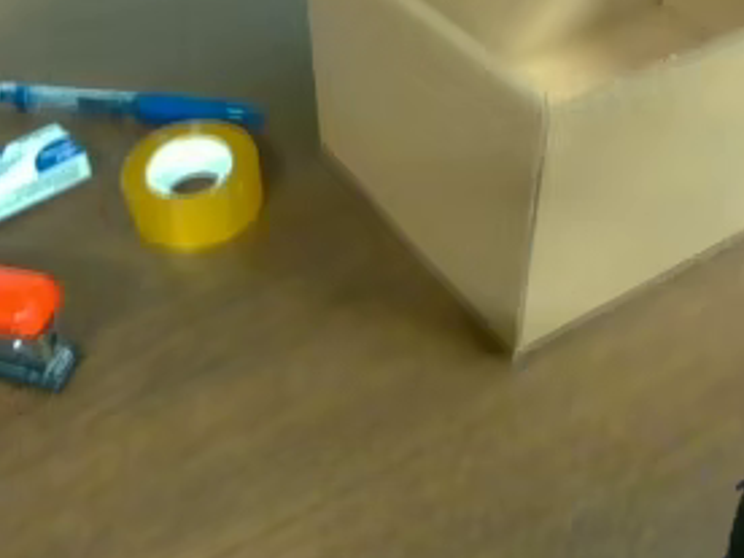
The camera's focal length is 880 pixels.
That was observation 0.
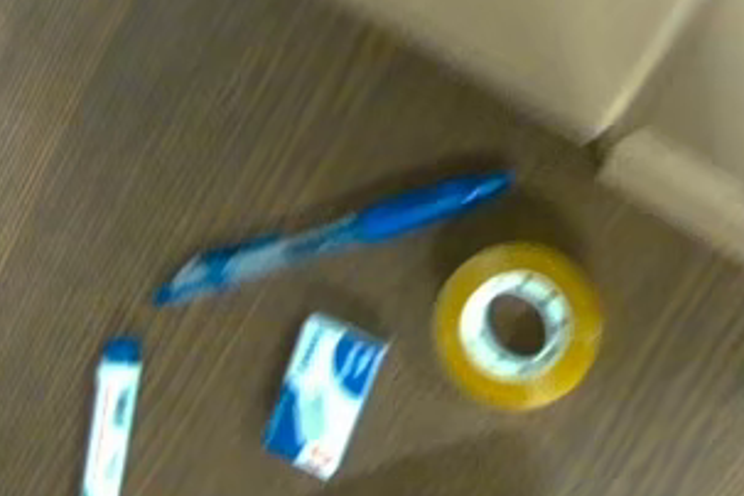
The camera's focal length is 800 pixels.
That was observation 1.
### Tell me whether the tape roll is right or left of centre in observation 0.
left

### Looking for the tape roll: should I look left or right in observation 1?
right

